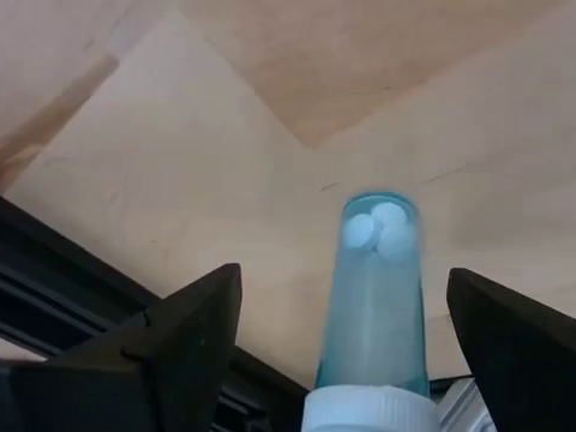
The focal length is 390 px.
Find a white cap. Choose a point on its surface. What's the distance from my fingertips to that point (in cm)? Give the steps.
Where the fingertips would meet: pixel (351, 287), depth ≈ 11.0 cm
White cap: pixel (345, 408), depth ≈ 6.8 cm
Forward = object depth − fingertip depth = 6.8 − 11.0 = -4.2 cm
Right of the fingertips ≈ -0.5 cm
Down from the fingertips ≈ 1.4 cm
Straight-line distance = √(forward² + right² + down²) = √((-4.2)² + (-0.5)² + 1.4²) = 4.5 cm
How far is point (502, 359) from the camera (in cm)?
8.3
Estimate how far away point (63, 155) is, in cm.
11.6
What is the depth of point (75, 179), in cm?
12.3
